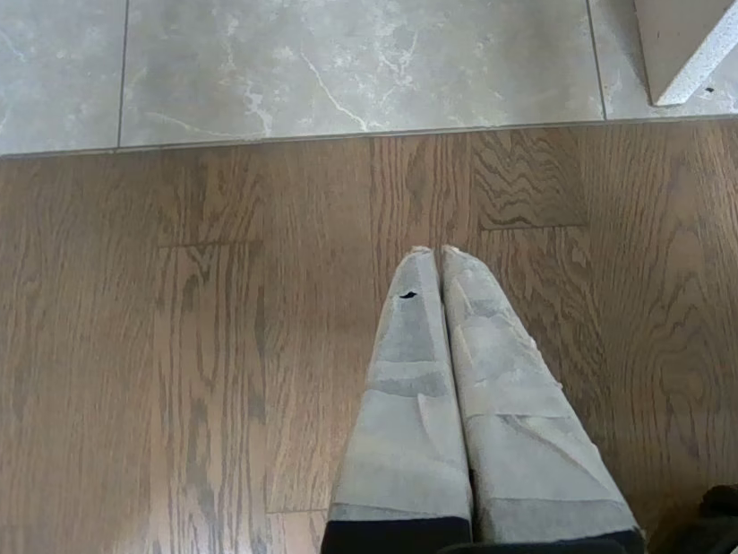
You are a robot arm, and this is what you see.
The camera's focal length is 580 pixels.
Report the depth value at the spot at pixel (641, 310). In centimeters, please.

around 66.3 centimeters

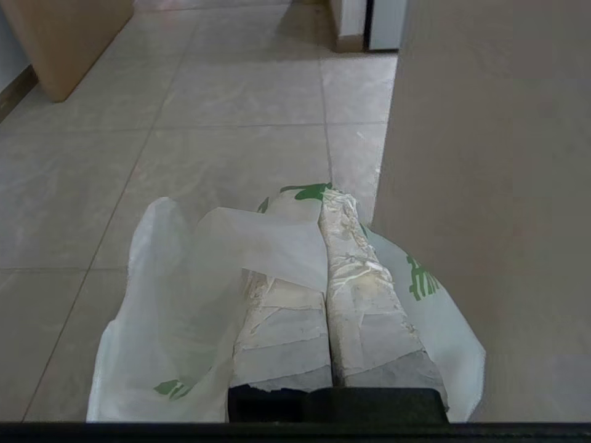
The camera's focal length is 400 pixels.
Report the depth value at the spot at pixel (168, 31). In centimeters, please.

around 199.5 centimeters

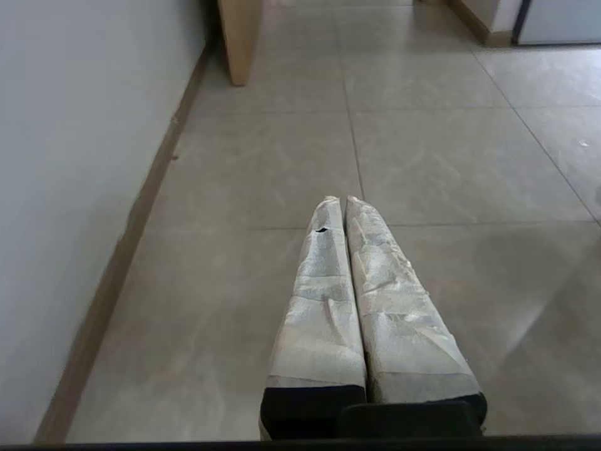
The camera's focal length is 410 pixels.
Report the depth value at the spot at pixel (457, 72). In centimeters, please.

around 171.3 centimeters

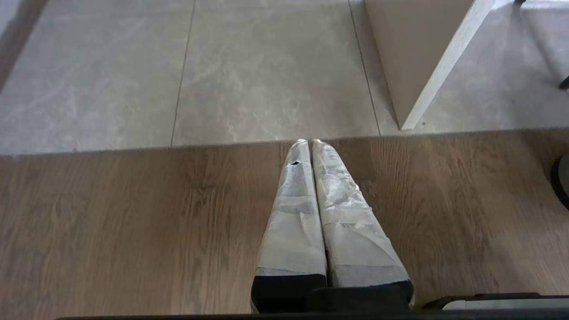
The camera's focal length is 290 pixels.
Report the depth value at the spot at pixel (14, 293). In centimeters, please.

around 67.3 centimeters

